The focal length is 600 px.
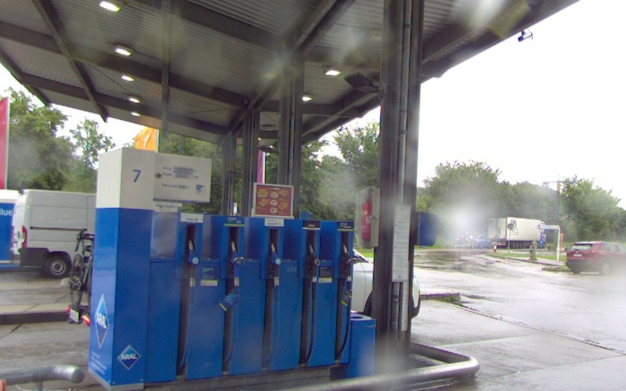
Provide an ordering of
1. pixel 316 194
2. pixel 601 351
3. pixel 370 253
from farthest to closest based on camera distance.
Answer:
pixel 316 194
pixel 601 351
pixel 370 253

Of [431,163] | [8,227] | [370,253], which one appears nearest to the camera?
[370,253]

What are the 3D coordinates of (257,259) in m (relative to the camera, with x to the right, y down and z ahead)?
(-0.50, 0.55, 5.24)

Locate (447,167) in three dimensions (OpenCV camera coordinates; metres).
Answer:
(17.32, -3.44, 78.46)

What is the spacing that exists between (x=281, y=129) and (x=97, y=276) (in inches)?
312

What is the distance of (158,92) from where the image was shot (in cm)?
1808

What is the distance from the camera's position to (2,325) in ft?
26.8

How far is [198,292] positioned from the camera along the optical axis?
16.1 feet

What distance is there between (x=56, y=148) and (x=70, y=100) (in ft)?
62.1

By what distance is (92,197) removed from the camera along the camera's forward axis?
487 centimetres

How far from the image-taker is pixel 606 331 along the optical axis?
9.21 m

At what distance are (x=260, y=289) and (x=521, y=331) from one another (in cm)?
521

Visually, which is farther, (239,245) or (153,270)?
(239,245)

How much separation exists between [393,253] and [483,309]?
5.62 m

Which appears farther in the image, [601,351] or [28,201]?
[28,201]

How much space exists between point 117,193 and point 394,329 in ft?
11.1

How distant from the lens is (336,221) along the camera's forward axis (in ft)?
18.7

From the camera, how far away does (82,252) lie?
14.6ft

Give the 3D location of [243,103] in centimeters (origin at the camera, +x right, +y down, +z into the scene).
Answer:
(-208, -259, 1778)

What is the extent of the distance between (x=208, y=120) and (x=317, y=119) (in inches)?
177

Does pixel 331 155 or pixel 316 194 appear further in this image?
pixel 331 155

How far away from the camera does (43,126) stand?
4023 centimetres

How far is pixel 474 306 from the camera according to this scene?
1185 cm
